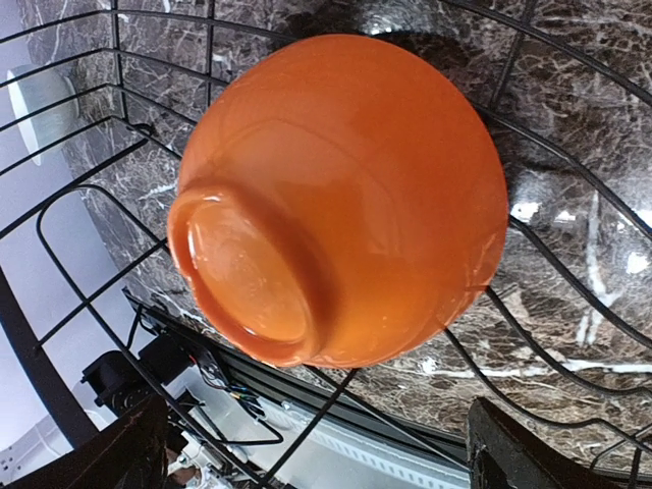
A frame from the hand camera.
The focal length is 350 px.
<question>Is the camera closer to the spot at pixel (517, 223) than to the spot at pixel (358, 263)? Write 1 for yes and 0 for no.</question>
<answer>0</answer>
<question>Which object lies further away from the lens, the spot at pixel (99, 417) or the spot at pixel (223, 230)?</question>
<answer>The spot at pixel (99, 417)</answer>
<question>how far away is the spot at pixel (497, 162) from the camera in this shot
In cm, please.</question>
<answer>8.2 centimeters</answer>
<question>Measure the straight-line distance from the spot at pixel (358, 263) to the spot at pixel (443, 58). In cm, please.</question>
<answer>8.0 centimeters</answer>
<question>I want to know how far the spot at pixel (308, 194) is from the camera. In cm, please.</question>
<answer>7.0 centimeters</answer>
<question>For the log: distance between the spot at pixel (517, 223) and the spot at pixel (223, 230)? In cm, please.</question>
<answer>10.0 centimeters</answer>
<question>is the spot at pixel (443, 58) closer than 20 centimeters to the camera
Write 1 for yes and 0 for no.</question>
<answer>1</answer>
<question>Give me the direct distance from the spot at pixel (308, 194) to the spot at pixel (497, 162). In cm, please.</question>
<answer>5.2 centimeters</answer>
